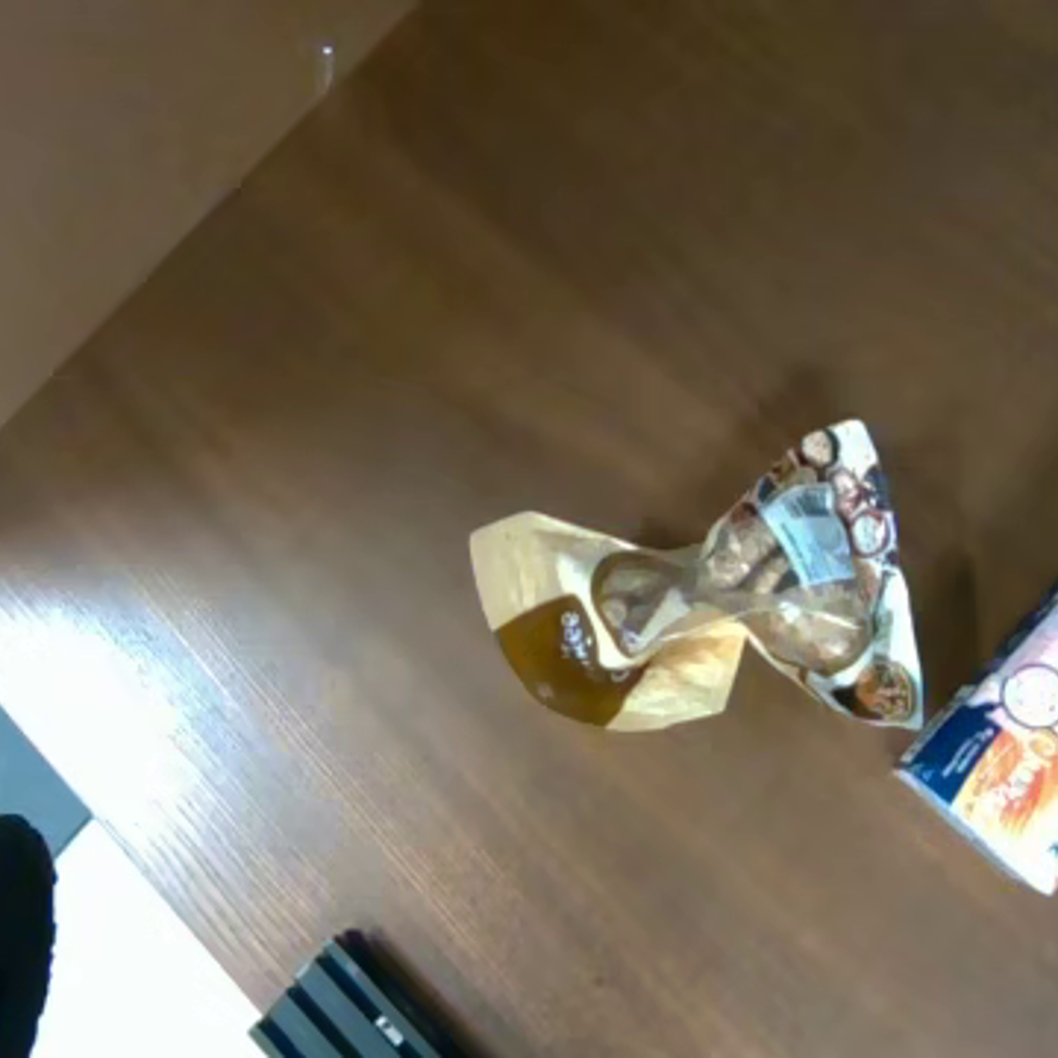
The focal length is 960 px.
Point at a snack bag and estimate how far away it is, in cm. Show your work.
Location: (627, 621)
Edge pixels: (520, 675), (896, 569)
Size in pixels = sqrt((896 - 520)^2 + (675 - 569)^2) = 391 px
Physical size ≈ 17.9 cm
Depth = focal length * physical size / size in pixels = 960 * 17.9 / 391 = 43.9 cm
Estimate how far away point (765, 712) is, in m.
0.472
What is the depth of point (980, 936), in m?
0.437
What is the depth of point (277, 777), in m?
0.497
